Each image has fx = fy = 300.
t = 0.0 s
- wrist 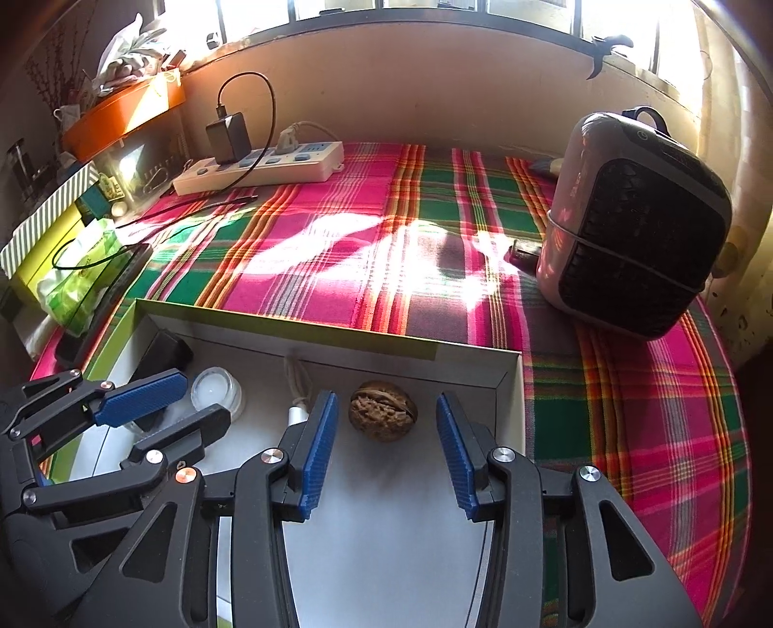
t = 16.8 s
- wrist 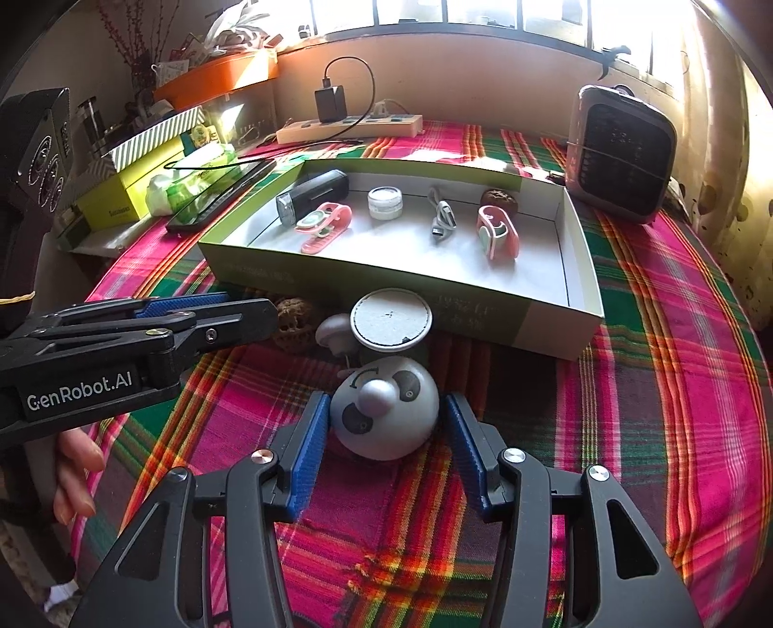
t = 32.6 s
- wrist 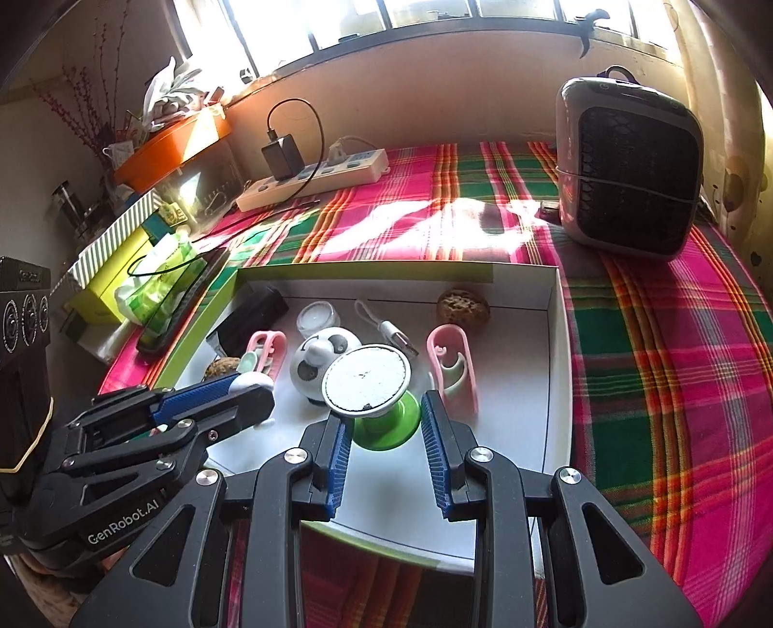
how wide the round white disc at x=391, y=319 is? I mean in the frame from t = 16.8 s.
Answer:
I'd say 0.034 m.
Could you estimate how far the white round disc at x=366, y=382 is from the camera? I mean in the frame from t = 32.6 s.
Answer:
Approximately 0.106 m.
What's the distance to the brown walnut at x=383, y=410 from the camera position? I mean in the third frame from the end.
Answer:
I'd estimate 0.119 m.
